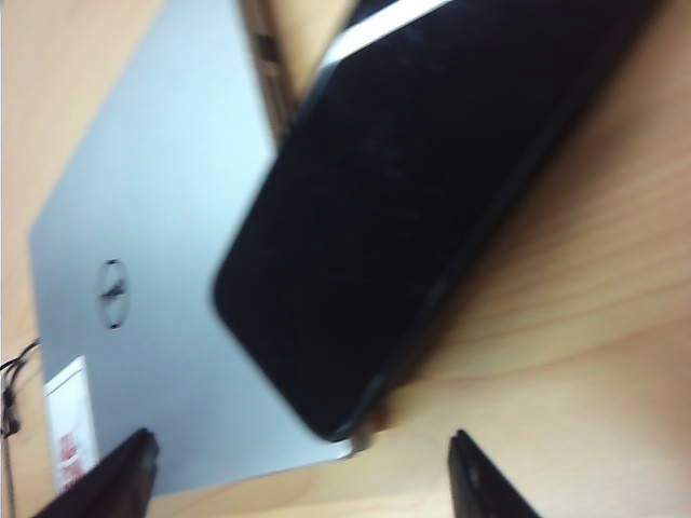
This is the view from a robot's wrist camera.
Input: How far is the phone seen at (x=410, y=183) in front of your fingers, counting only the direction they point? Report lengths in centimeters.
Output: About 7.1 centimeters along the axis.
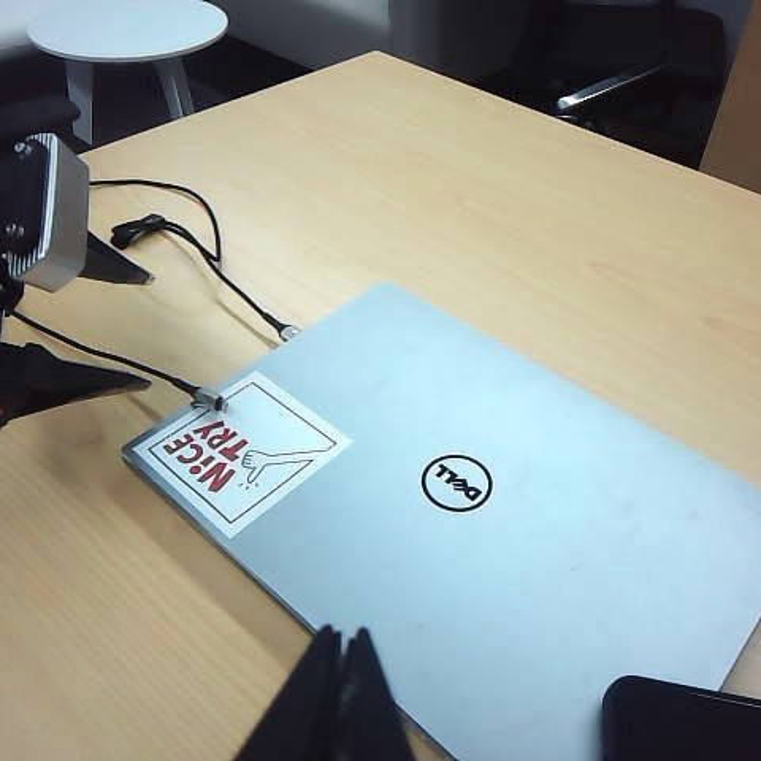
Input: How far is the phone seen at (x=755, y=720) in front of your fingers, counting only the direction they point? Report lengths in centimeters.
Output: About 13.0 centimeters along the axis.
